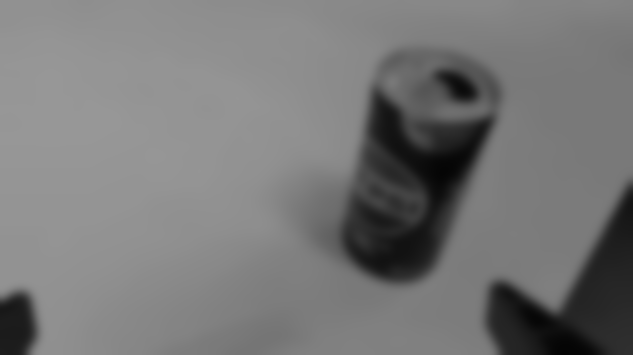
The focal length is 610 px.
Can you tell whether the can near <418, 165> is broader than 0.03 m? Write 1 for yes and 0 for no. 1
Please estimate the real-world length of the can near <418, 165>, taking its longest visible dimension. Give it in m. 0.111 m.
